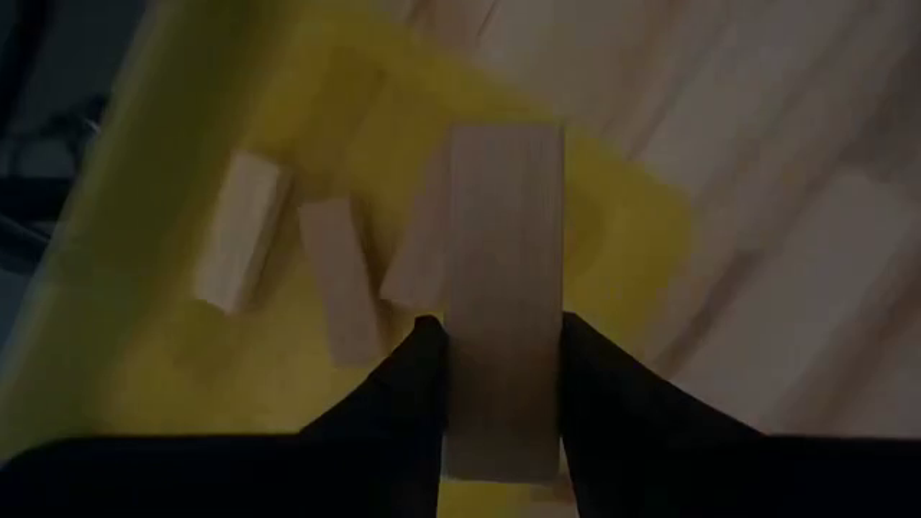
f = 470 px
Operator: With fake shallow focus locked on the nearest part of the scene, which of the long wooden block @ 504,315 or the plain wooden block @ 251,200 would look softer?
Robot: the plain wooden block
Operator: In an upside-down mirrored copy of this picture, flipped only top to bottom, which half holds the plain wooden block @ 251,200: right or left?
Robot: left
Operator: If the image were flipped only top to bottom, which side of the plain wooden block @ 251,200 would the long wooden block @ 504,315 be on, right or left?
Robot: right
